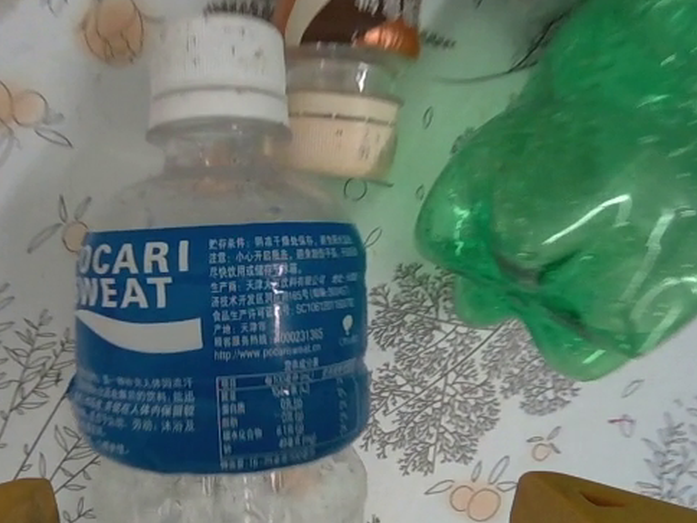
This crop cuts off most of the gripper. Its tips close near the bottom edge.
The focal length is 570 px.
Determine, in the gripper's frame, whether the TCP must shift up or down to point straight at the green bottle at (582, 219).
Up.
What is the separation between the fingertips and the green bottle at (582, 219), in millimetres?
~76 mm.
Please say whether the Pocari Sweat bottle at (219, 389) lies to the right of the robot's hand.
No.
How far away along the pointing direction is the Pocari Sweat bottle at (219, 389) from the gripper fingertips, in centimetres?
~1.4 cm.
